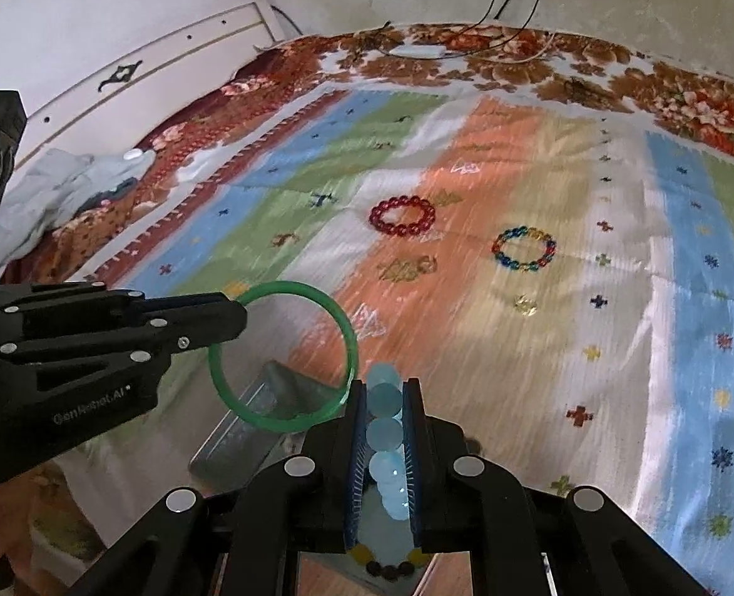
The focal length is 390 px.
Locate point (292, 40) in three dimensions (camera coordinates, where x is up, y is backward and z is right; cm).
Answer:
(82.1, -101.3, -25.0)

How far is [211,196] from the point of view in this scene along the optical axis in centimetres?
53.8

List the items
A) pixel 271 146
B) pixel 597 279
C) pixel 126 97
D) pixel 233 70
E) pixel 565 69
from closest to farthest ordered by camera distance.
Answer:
1. pixel 597 279
2. pixel 271 146
3. pixel 565 69
4. pixel 126 97
5. pixel 233 70

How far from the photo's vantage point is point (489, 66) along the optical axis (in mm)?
737

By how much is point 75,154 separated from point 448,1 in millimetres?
1048

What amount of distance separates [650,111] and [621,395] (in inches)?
26.32

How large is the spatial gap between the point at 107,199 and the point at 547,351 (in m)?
0.738

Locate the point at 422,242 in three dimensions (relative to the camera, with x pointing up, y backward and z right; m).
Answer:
(0.057, -0.392, 0.056)

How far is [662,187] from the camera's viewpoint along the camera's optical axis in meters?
0.392

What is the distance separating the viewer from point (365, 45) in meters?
0.921

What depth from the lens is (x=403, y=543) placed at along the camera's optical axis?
201 millimetres

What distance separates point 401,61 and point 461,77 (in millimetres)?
186

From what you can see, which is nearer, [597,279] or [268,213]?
[597,279]

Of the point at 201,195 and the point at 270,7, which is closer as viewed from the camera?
the point at 201,195

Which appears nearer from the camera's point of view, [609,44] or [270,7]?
[609,44]

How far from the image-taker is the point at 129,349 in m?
0.113

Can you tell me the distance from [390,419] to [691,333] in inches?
12.42

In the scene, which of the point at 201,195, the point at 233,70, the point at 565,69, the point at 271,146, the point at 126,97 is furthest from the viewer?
the point at 233,70

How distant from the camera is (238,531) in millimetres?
56

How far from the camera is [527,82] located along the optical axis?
0.676 metres

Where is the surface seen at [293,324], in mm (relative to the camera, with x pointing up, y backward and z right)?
(-23, -337, -66)

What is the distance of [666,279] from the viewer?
0.295 m

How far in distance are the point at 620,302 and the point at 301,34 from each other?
1309mm
